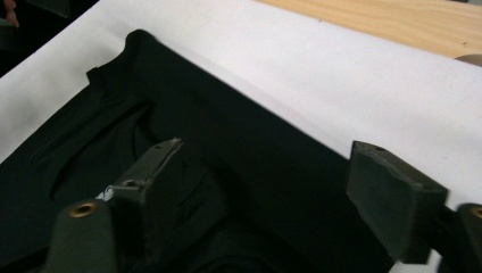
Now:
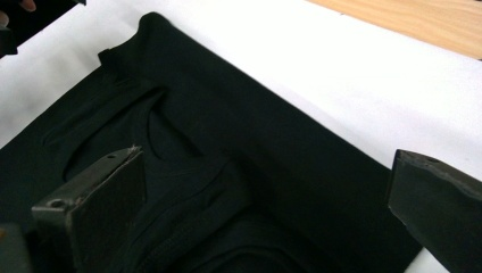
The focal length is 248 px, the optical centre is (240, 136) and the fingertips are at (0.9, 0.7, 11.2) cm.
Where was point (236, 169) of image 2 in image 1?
[215, 179]
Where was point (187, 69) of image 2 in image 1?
[172, 84]
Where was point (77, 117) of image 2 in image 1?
[66, 135]
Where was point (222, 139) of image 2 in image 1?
[203, 150]
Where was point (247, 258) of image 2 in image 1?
[227, 269]
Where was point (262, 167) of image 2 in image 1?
[241, 176]
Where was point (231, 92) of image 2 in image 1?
[214, 104]
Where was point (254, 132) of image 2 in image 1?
[234, 141]
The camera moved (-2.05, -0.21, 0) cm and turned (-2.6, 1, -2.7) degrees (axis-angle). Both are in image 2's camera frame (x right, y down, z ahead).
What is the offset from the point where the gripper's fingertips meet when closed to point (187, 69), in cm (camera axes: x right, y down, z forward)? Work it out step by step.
In image 1: (172, 84)
Lens distortion: small
With the camera's turn undone = (172, 84) rotated by (2.6, -1, 2.7) degrees = (169, 69)
Disparity in x = 169 - 187 = -18 px
Pixels from centre = 169 - 240 = -71 px
Depth = (focal length × move right - pixels from centre × move ahead) / disparity = (248 × (-2.05) - (-71) × 0) / (-18) = (-508.4 - 0) / (-18) = -508.4 / (-18) = 28.2 cm
Right of the camera = (x - centre x) × depth / focal length = (187 - 240) × 28.2 / 248 = -6.0 cm
Down from the camera = (y - centre y) × depth / focal length = (69 - 136) × 28.2 / 248 = -7.6 cm
From the fingertips = (right, down, depth) - fingertips = (-6.0, -7.6, 28.2) - (0.9, 0.7, 11.2) = (-6.9, -8.3, 17.0) cm
Would the fingertips close on that exact spot? no
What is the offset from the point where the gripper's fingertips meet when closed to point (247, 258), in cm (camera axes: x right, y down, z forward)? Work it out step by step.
In image 1: (227, 269)
Lens distortion: small
With the camera's turn undone = (227, 269) rotated by (2.6, -1, 2.7) degrees = (217, 254)
Disparity in x = 217 - 247 = -30 px
Pixels from centre = 217 - 240 = -23 px
Depth = (focal length × move right - pixels from centre × move ahead) / disparity = (248 × (-2.05) - (-23) × 0) / (-30) = (-508.4 - 0) / (-30) = -508.4 / (-30) = 16.9 cm
Right of the camera = (x - centre x) × depth / focal length = (247 - 240) × 16.9 / 248 = 0.5 cm
Down from the camera = (y - centre y) × depth / focal length = (258 - 136) × 16.9 / 248 = 8.3 cm
From the fingertips = (right, down, depth) - fingertips = (0.5, 8.3, 16.9) - (0.9, 0.7, 11.2) = (-0.4, 7.6, 5.7) cm
Would the fingertips close on that exact spot? no
